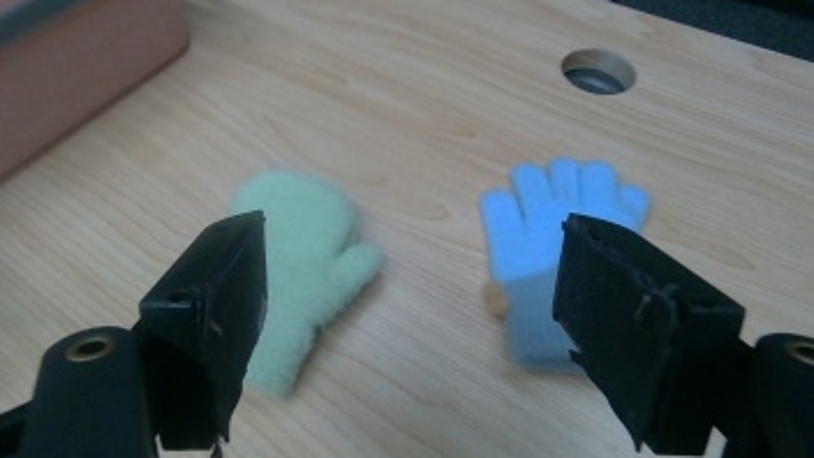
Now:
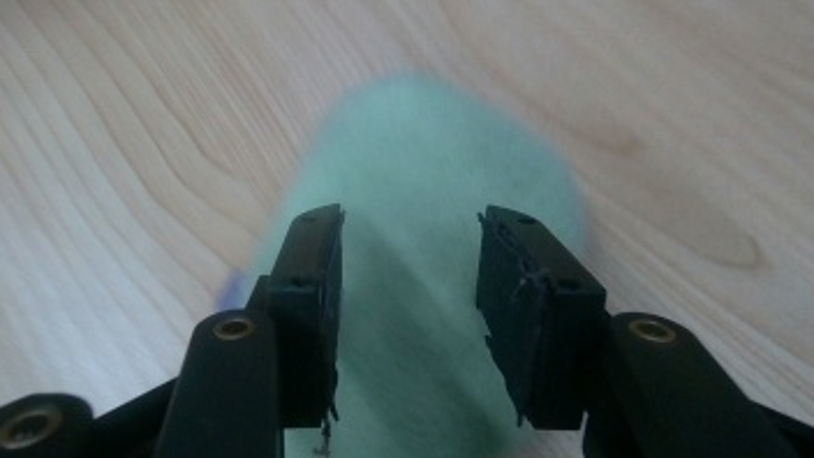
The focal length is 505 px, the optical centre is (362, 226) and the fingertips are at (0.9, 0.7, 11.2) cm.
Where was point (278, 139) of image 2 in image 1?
[212, 216]
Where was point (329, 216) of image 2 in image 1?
[243, 224]
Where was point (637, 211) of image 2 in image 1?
[390, 207]
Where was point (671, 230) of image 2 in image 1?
[407, 210]
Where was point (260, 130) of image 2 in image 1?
[202, 214]
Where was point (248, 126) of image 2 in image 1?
[195, 214]
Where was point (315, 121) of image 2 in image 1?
[227, 202]
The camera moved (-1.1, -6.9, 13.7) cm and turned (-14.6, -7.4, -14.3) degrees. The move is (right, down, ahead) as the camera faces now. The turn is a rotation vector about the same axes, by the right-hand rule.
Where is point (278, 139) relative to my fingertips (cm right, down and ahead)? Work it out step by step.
Same point in image 1: (212, 216)
Lens distortion: small
With the camera's turn undone = (212, 216) rotated by (14.6, 7.4, 14.3) degrees = (299, 57)
Parallax in y = 57 - 139 = -82 px
Pixels from centre = 57 - 226 = -169 px
Depth = (focal length * move down - pixels from centre * move ahead) / parallax = (505 * (-6.9) - (-169) * 13.7) / (-82) = (-3484.5 - (-2315.3)) / (-82) = -1169.2 / (-82) = 14.3 cm
Right of the camera = (x - centre x) * depth / focal length = (278 - 362) * 14.3 / 505 = -2.4 cm
Down from the camera = (y - centre y) * depth / focal length = (139 - 226) * 14.3 / 505 = -2.5 cm
From the fingertips = (right, down, depth) - fingertips = (-2.4, -2.5, 14.3) - (0.9, 0.7, 11.2) = (-3.3, -3.2, 3.1) cm
Would closing now pinch that exact spot? no
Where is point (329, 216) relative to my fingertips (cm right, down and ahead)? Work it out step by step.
Same point in image 1: (243, 224)
Lens distortion: small
With the camera's turn undone = (243, 224) rotated by (14.6, 7.4, 14.3) degrees = (327, 73)
Parallax in y = 73 - 216 = -143 px
Pixels from centre = 73 - 226 = -153 px
Depth = (focal length * move down - pixels from centre * move ahead) / parallax = (505 * (-6.9) - (-153) * 13.7) / (-143) = (-3484.5 - (-2096.1)) / (-143) = -1388.4 / (-143) = 9.7 cm
Right of the camera = (x - centre x) * depth / focal length = (329 - 362) * 9.7 / 505 = -0.6 cm
Down from the camera = (y - centre y) * depth / focal length = (216 - 226) * 9.7 / 505 = -0.2 cm
From the fingertips = (right, down, depth) - fingertips = (-0.6, -0.2, 9.7) - (0.9, 0.7, 11.2) = (-1.5, -0.9, -1.5) cm
Would closing now pinch that exact spot? maybe
